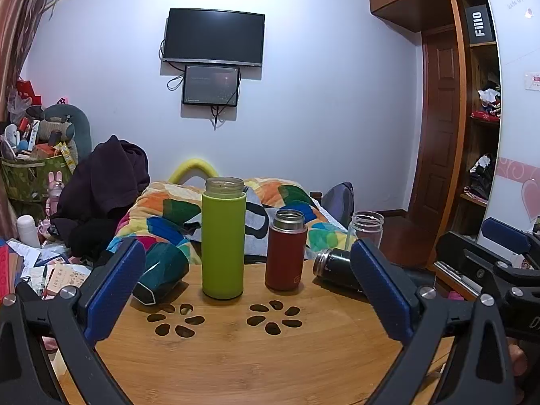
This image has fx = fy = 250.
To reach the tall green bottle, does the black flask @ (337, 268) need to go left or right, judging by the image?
Left
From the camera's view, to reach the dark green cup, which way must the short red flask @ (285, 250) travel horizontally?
Left
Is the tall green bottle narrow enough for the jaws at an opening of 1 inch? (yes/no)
No
